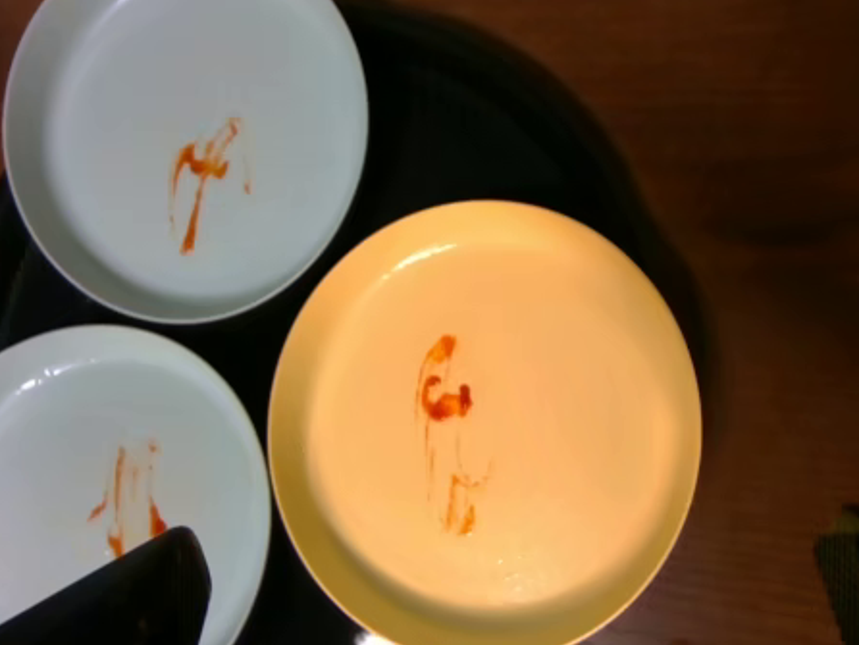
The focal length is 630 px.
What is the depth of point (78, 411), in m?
0.305
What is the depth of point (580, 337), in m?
0.261
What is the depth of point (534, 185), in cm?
28.8
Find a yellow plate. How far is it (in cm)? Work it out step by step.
Location: (484, 420)
Edge pixels: (270, 434), (700, 434)
Size in the image = 700 - 270 = 430 px
Actual size: about 18.0 cm
Distance = focal length * actual size / size in the image = 630 * 18.0 / 430 = 26.4 cm
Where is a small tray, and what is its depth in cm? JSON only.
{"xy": [484, 135], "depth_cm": 29.5}
